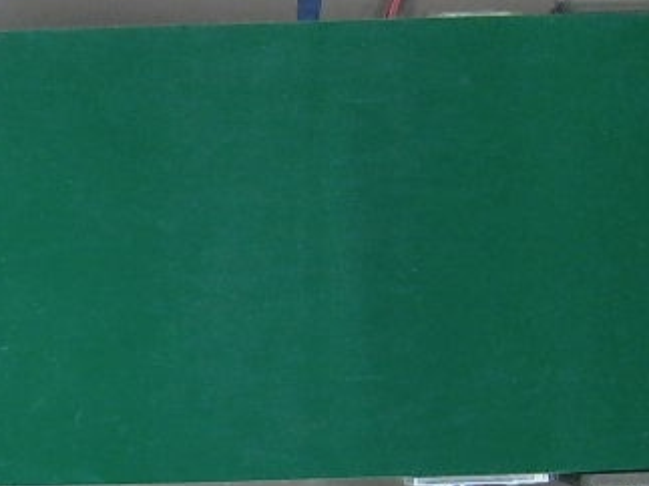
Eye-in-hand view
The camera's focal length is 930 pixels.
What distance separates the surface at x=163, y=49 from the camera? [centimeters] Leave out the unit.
31.0

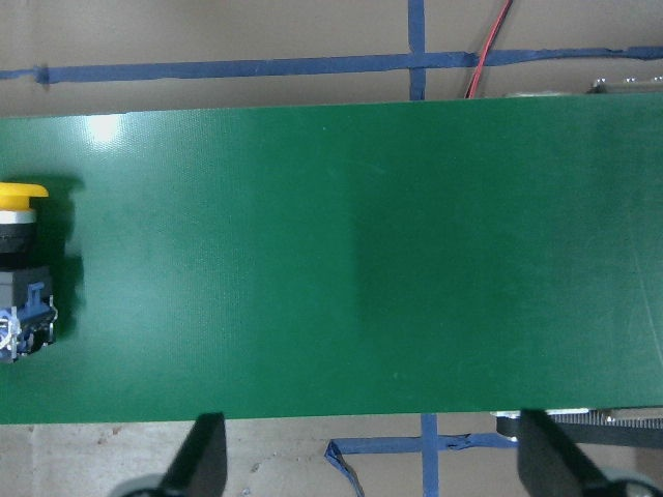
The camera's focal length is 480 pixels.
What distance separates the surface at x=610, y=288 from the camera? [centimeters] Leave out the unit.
23.2

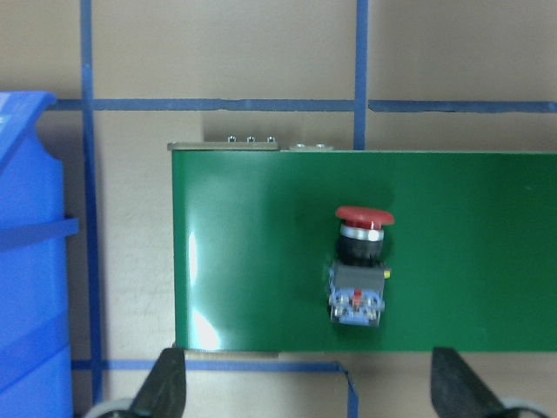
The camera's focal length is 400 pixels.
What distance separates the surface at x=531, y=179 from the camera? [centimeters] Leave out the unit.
29.1

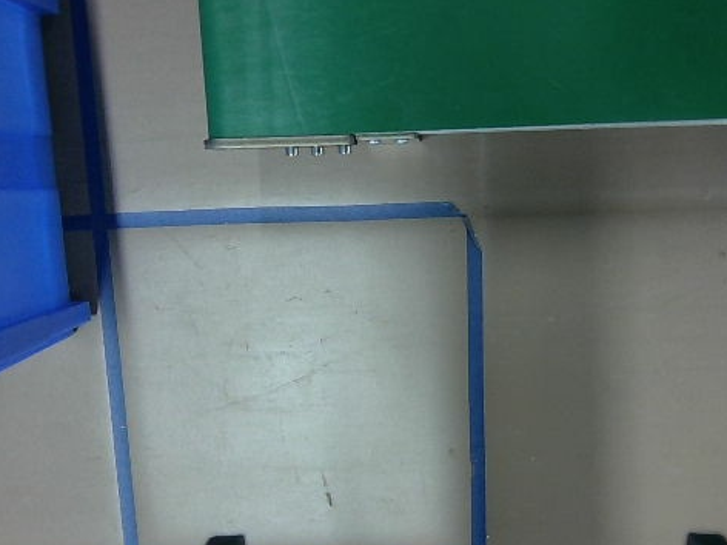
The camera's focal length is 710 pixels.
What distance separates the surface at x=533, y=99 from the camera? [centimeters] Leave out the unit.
37.3

